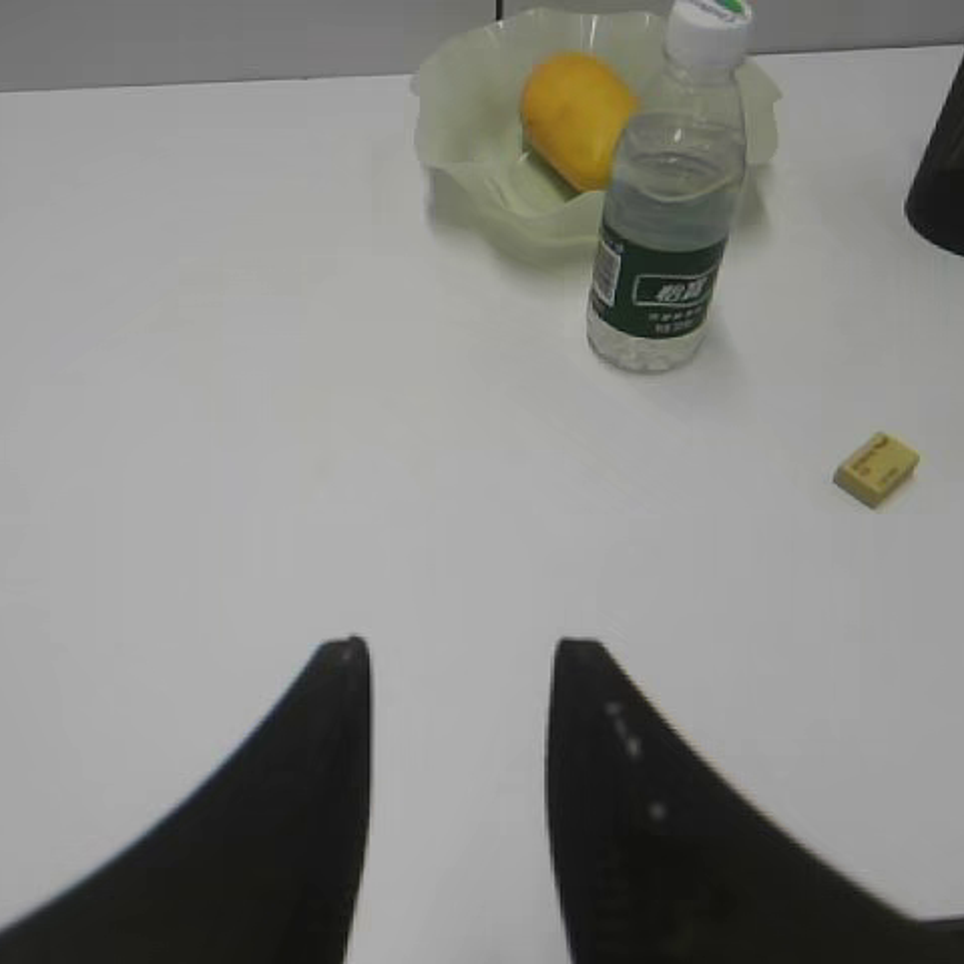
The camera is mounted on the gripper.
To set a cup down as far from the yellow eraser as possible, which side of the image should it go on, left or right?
Left
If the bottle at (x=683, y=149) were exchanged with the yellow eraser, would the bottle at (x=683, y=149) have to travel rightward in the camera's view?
Yes
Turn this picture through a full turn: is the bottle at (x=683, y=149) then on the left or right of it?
Right
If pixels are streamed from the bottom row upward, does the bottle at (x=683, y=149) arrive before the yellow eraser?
No
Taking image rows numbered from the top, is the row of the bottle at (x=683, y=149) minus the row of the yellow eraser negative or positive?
Negative
